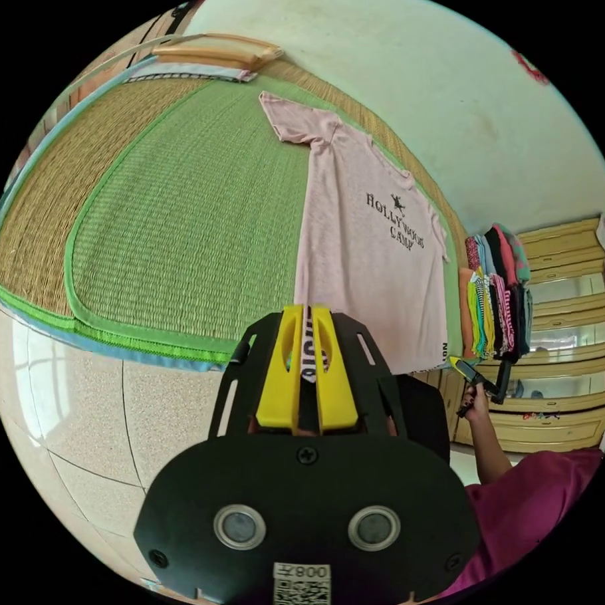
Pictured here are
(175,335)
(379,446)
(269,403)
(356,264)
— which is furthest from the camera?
(356,264)

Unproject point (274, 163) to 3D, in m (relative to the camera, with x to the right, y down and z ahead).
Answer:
(-0.059, -0.286, 0.325)

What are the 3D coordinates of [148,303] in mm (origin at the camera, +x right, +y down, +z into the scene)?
(-205, -2, 201)

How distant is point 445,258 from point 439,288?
0.226 metres

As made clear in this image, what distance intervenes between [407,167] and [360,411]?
3.540 feet

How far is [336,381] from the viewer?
0.073 m

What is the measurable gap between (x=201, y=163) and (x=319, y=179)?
243 millimetres

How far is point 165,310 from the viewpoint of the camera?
0.697 feet

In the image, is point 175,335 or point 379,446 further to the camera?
point 175,335

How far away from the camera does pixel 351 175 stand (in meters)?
0.435

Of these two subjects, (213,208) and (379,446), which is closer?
(379,446)

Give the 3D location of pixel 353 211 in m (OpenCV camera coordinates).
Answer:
(0.120, -0.220, 0.414)

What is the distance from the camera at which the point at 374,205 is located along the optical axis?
46.6 centimetres

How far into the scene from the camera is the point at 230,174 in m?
0.277

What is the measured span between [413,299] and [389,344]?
188 mm

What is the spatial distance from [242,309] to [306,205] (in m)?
0.230

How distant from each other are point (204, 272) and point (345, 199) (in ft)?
1.152

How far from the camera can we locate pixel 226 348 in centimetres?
24.8

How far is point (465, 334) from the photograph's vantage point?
770 mm

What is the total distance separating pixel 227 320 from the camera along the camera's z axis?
0.834 ft

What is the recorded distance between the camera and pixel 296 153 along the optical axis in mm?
356

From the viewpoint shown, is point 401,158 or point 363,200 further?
point 401,158

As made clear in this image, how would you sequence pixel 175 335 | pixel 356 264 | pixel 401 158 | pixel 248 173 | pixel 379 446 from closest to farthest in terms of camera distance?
pixel 379 446 < pixel 175 335 < pixel 248 173 < pixel 356 264 < pixel 401 158
